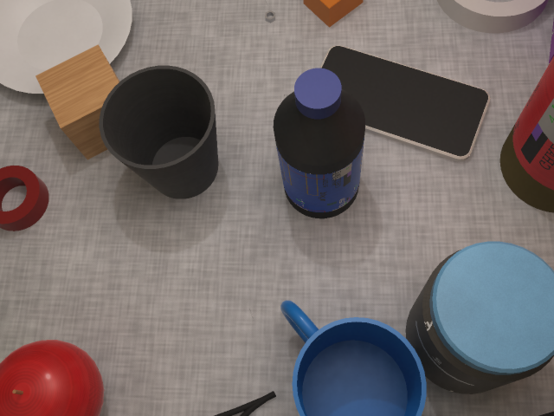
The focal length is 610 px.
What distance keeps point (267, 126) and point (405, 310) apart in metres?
0.203

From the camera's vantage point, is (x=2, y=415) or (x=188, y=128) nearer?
(x=2, y=415)

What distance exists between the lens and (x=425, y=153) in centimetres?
52.8

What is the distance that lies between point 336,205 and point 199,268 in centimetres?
12.5

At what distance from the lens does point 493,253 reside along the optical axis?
37.1 cm

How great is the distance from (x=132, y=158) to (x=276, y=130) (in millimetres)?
141

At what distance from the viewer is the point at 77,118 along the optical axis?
50.1 centimetres

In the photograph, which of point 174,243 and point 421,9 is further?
point 421,9

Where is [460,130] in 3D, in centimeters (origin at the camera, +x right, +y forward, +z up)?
(15.8, 52.4, 6.7)

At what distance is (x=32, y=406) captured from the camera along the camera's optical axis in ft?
1.331

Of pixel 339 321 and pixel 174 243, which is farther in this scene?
pixel 174 243

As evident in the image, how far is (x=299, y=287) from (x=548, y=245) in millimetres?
203

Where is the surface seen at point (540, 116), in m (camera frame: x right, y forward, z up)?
(0.183, 0.422, 0.063)

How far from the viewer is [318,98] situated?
0.383m

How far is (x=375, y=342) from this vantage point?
1.505ft

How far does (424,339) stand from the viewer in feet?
1.289

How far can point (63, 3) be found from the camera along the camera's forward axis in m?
0.617
